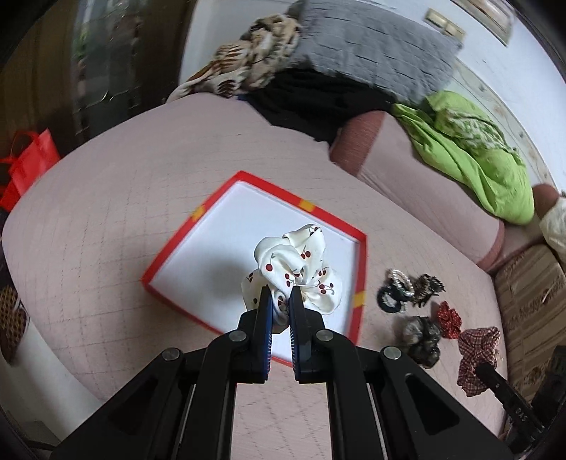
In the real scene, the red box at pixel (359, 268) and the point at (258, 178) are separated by 236 mm, point to point.
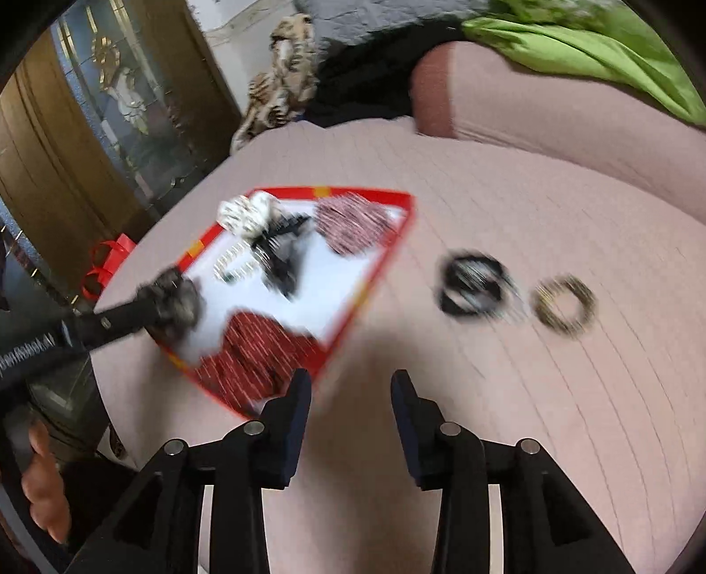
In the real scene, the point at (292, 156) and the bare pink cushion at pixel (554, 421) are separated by 603 mm, point to point.
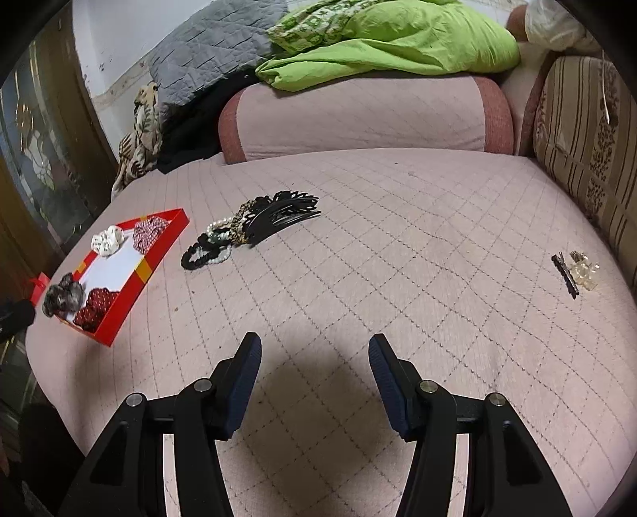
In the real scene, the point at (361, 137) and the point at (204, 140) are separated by 495 mm, point to point.
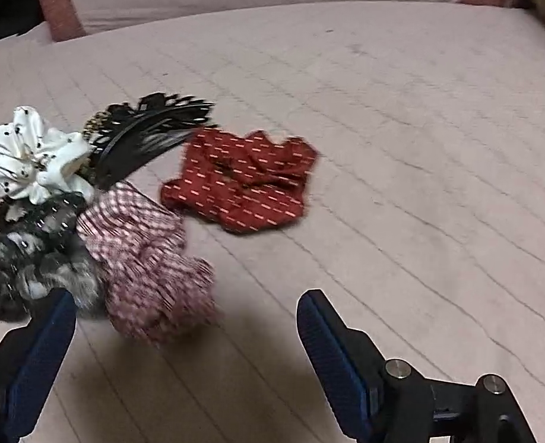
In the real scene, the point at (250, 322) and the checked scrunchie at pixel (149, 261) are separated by 63 mm, point to point.
